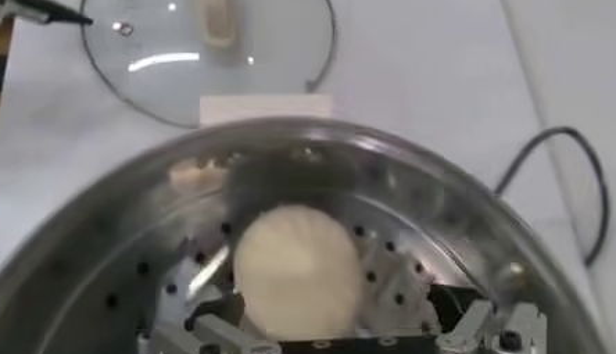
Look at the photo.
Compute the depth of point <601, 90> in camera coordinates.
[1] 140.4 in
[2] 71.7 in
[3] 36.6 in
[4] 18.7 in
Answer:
4
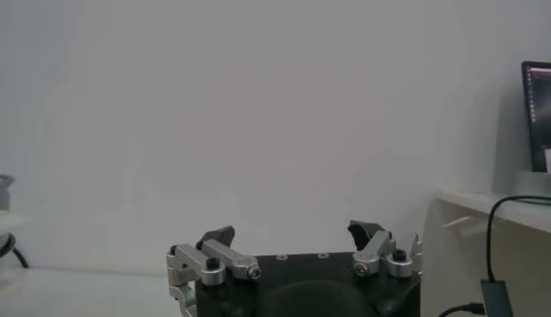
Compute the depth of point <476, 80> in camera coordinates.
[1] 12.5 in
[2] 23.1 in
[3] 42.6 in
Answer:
2
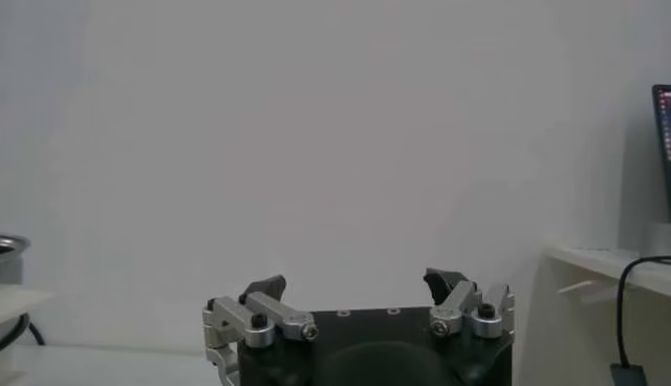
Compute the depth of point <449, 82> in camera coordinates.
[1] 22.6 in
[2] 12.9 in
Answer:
1
